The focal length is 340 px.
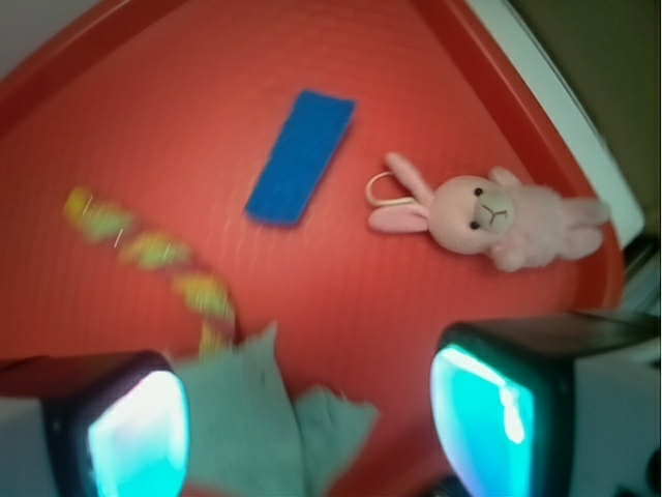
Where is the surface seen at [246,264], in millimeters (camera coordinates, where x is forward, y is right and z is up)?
(180, -36, -6)

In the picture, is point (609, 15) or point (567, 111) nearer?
point (609, 15)

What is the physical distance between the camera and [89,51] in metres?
0.173

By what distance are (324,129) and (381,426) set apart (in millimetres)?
160

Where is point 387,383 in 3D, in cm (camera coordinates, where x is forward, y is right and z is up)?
(18.4, 4.0, -7.1)

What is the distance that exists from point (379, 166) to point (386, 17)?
0.086 m

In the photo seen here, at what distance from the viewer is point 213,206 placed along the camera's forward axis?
18.0cm

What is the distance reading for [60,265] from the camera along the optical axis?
0.175 meters

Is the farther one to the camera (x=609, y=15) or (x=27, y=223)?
(x=27, y=223)

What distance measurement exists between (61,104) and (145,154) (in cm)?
5.8

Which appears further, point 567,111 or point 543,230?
point 567,111

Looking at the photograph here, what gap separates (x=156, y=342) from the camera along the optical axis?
0.582 feet

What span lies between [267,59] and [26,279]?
17.7 cm

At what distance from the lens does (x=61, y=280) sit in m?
0.175

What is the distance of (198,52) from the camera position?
0.588ft

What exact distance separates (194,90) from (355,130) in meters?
0.089

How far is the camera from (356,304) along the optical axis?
0.183 metres

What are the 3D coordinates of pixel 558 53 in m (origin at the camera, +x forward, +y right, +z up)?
(0.183, 0.143, 0.117)

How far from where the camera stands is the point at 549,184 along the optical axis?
179 millimetres

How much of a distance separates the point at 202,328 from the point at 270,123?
115 millimetres

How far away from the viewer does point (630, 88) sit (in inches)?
6.18
